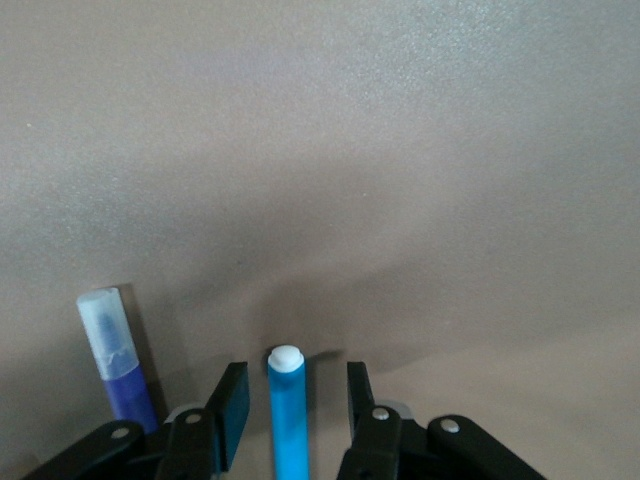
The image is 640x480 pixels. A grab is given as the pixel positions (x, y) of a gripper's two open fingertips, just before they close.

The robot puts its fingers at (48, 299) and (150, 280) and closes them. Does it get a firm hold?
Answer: No

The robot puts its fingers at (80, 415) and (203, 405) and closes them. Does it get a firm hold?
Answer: Yes

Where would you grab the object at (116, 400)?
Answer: [[84, 370], [162, 354]]

